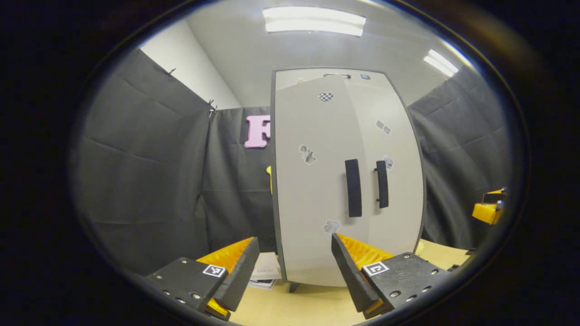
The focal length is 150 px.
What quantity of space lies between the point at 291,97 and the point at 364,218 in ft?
1.630

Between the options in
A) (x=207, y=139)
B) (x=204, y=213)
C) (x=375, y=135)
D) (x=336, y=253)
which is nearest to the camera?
(x=336, y=253)

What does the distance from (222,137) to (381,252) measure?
4.208 ft

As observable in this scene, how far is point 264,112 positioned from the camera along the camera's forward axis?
4.127 ft

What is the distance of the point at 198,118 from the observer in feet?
3.319

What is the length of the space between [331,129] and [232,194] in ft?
2.997

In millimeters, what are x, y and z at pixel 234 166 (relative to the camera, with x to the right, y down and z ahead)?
(-446, 12, 1078)

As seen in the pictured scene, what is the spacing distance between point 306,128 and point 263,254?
0.912 meters

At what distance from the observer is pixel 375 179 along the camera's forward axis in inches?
14.99

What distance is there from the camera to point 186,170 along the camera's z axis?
833 millimetres

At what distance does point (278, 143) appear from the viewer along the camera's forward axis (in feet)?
1.491

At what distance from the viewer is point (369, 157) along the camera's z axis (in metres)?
0.396

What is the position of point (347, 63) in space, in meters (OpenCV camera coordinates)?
(0.936, -1.894, 1.657)

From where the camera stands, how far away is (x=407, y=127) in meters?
0.397

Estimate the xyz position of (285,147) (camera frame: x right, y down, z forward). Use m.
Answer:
(-0.016, -0.063, 0.441)

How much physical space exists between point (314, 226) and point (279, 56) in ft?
8.040

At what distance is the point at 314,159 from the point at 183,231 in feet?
3.164

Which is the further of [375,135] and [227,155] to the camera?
[227,155]

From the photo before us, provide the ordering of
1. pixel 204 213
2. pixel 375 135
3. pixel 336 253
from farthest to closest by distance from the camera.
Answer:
pixel 204 213 → pixel 375 135 → pixel 336 253

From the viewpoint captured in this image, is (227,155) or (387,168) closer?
(387,168)

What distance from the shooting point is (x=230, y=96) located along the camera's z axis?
2278 millimetres

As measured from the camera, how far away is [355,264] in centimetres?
7.6

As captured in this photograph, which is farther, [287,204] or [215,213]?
[215,213]
